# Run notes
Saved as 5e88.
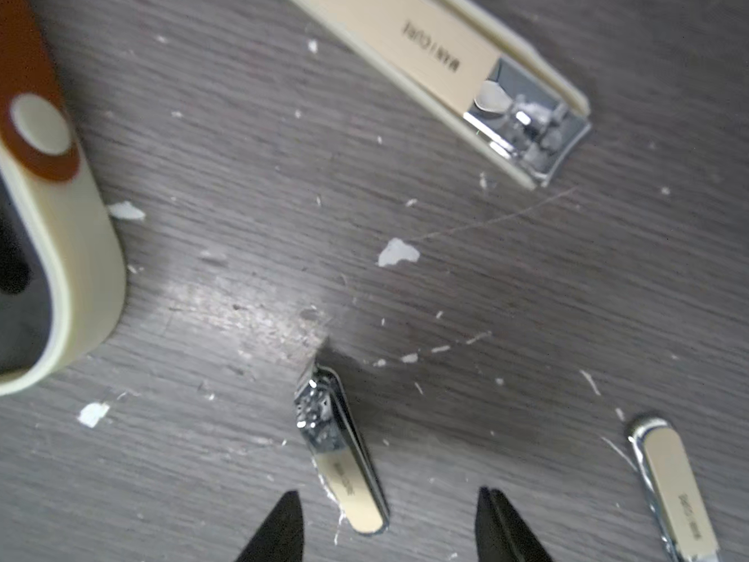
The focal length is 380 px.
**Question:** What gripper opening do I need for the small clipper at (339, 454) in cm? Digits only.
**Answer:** 1.7

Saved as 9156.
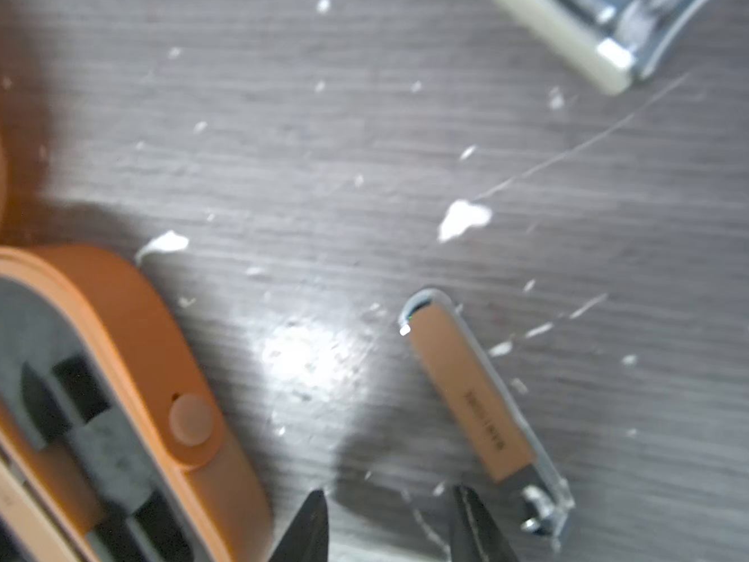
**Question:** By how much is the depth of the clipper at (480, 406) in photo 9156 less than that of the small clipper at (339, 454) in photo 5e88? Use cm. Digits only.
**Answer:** 2.6

